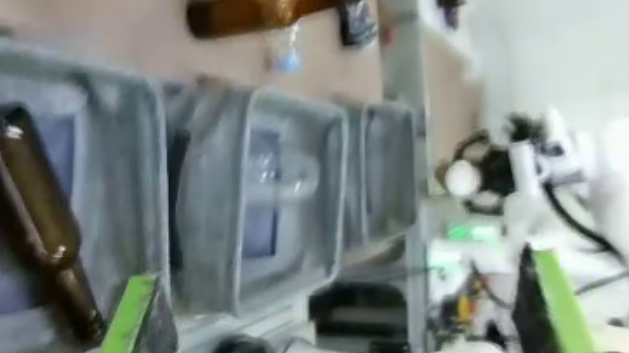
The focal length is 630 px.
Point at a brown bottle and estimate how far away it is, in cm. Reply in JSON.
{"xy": [4, 145], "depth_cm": 42.0}
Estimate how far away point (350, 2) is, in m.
0.613
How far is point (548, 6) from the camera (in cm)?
328.2
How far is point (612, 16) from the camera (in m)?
3.076
